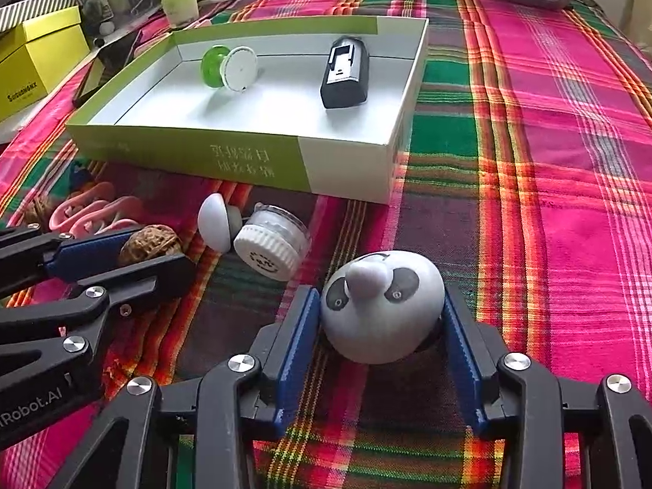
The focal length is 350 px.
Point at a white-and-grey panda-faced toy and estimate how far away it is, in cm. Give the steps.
Pixel: (381, 304)
Edges: (382, 252), (382, 363)
Size in the image = 363 - 252 = 111 px
Physical size: about 3.6 cm
Distance from the camera = focal length * physical size / size in the image = 350 * 3.6 / 111 = 11.4 cm
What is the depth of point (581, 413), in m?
0.061
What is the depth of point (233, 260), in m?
0.145
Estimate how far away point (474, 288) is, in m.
0.131
